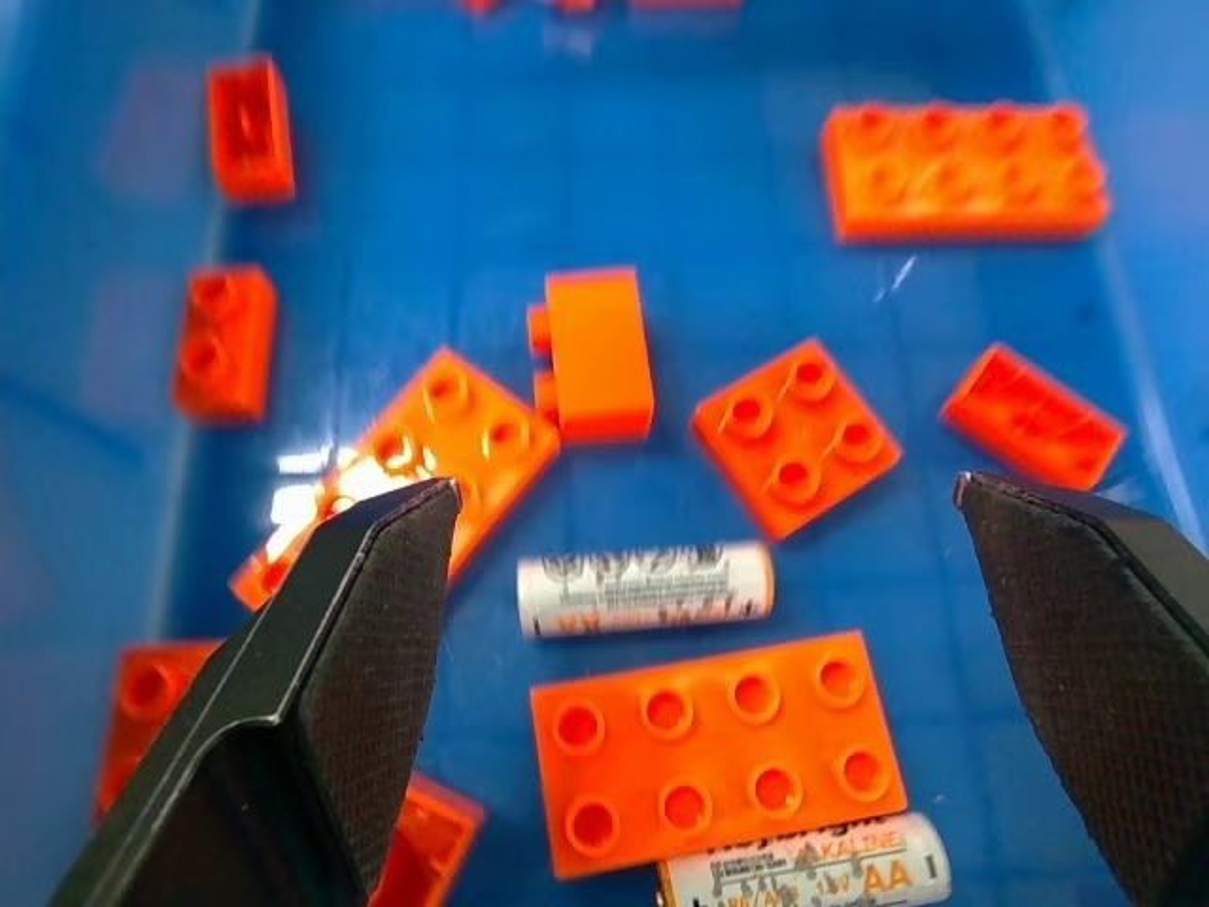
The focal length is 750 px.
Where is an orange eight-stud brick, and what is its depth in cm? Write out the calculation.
Pixel: (713, 751)
Opposite edges: (540, 785), (886, 723)
Size in the image = √((886 - 540)² + (785 - 723)²) = 352 px
Actual size ≈ 6.0 cm
Depth = focal length × actual size / size in the image = 750 × 6.0 / 352 = 12.8 cm
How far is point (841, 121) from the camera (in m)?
0.175
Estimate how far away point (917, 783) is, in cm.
13.3
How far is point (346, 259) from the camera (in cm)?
17.0
